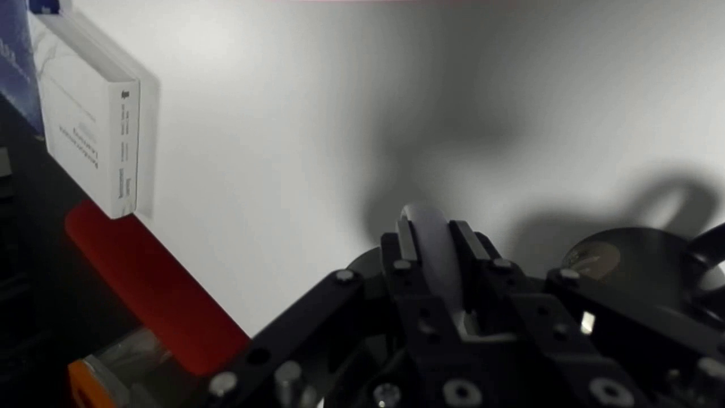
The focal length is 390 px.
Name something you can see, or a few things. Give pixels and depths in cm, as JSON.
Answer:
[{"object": "standing mug", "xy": [634, 266], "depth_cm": 19.7}]

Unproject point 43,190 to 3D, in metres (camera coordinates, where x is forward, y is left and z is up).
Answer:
(2.956, 2.382, 0.101)

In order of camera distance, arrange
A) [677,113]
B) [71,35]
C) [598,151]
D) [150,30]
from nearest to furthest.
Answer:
1. [677,113]
2. [598,151]
3. [150,30]
4. [71,35]

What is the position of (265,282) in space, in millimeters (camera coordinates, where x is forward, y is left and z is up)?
(480, 113, -98)

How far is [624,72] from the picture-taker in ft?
0.700

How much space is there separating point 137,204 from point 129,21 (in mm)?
275

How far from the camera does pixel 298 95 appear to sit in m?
0.348

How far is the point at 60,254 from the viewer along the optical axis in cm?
326.3

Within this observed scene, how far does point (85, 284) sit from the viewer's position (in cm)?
314.7

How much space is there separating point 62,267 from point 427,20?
13.408 ft

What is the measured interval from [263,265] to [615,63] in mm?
393

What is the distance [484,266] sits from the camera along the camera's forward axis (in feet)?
0.427

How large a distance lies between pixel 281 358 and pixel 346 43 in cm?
26.7

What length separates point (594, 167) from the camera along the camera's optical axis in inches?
9.35

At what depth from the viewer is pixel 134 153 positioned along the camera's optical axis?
541mm

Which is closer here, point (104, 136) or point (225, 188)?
point (225, 188)

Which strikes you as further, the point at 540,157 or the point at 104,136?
the point at 104,136

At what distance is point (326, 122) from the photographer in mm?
341
